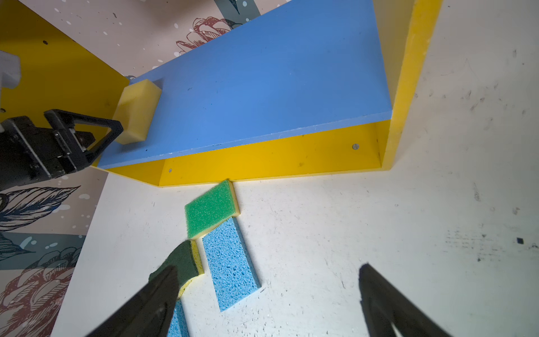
If someone looked at this image through the back of the sheet, on which side of the shelved yellow sponge at (139, 100) would they see the blue sponge at (236, 283), left or right?
A) right
B) left
Answer:
B)
Compared with the green sponge at (208, 211), does the blue sponge at (236, 283) have more room between it and the photo's top edge?
A) no
B) yes
Answer:
B)
One person says the blue sponge at (236, 283) is left of the shelved yellow sponge at (139, 100) in the camera view; another says right. Which word did the correct person use: right or left?
A) left
B) right
Answer:
B)
If the photo were flipped upside down, which of the green sponge at (208, 211) or the blue sponge at (236, 283) would end up nearer the bottom edge?
A) the green sponge
B) the blue sponge
Answer:
A)
